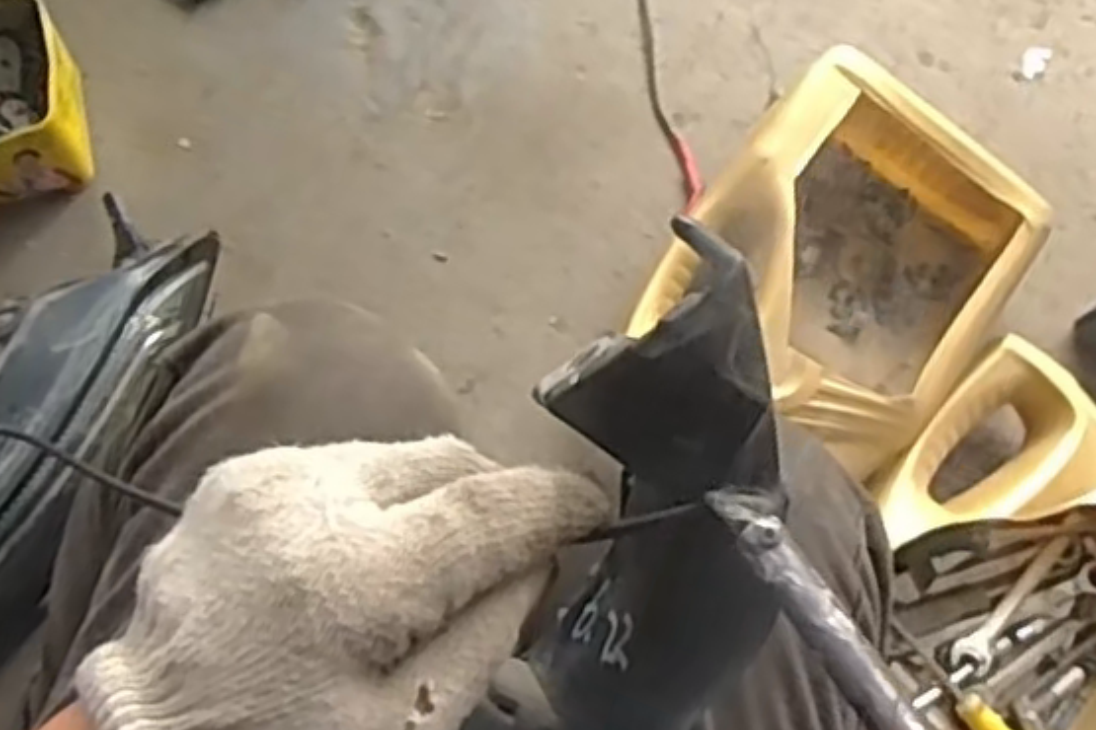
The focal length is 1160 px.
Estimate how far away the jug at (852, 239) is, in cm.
82.8
